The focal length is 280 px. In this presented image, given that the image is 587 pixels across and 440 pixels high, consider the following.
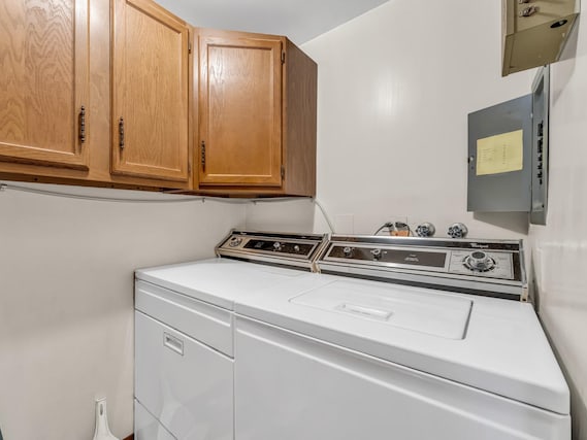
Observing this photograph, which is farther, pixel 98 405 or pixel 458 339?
pixel 98 405

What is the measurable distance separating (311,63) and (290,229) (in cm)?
109

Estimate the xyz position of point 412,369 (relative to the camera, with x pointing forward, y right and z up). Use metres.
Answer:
(0.66, 0.27, -0.34)

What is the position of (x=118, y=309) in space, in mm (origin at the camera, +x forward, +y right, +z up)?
(1508, -969, -493)

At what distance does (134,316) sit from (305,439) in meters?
1.21

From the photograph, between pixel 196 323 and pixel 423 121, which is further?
pixel 423 121

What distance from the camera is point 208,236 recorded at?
2.00 meters

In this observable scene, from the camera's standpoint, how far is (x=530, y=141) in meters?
1.10

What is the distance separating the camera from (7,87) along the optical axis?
885 mm

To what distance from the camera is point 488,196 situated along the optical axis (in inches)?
49.8

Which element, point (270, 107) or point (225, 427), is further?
point (270, 107)

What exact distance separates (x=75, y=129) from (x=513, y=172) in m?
1.73

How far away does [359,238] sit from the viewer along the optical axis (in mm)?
1497

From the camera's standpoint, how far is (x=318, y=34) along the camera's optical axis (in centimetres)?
187

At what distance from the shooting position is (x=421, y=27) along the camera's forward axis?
59.0 inches

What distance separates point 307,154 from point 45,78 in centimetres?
127

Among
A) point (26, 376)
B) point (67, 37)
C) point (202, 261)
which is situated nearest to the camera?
point (67, 37)

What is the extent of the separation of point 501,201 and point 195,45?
65.2 inches

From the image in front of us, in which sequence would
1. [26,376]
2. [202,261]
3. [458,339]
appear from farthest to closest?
1. [202,261]
2. [26,376]
3. [458,339]

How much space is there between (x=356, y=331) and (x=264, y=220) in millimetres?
1463

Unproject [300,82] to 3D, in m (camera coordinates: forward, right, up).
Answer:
(1.70, 0.04, 0.82)

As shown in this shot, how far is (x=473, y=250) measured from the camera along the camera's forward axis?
1218 mm

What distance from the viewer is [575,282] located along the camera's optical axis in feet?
2.09
